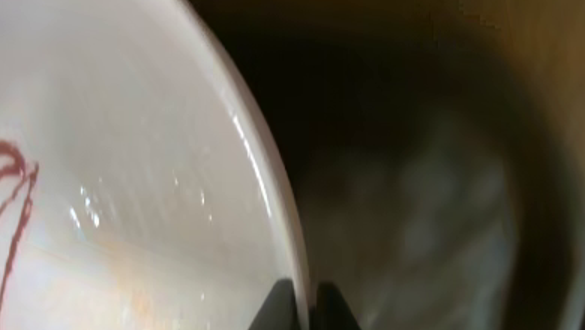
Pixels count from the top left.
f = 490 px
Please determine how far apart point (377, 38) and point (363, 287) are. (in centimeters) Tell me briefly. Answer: distance from point (377, 38) to point (363, 287) is roughly 6.8 cm
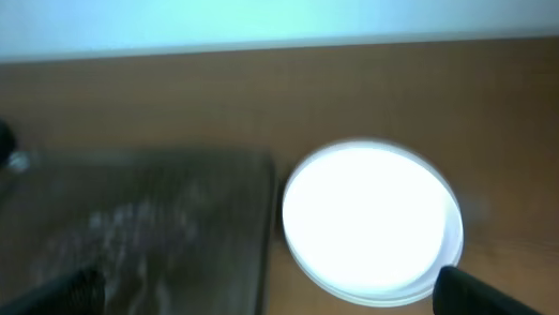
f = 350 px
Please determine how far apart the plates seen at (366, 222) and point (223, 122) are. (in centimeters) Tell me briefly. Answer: distance from the plates seen at (366, 222) to point (223, 122) is roughly 26.9 cm
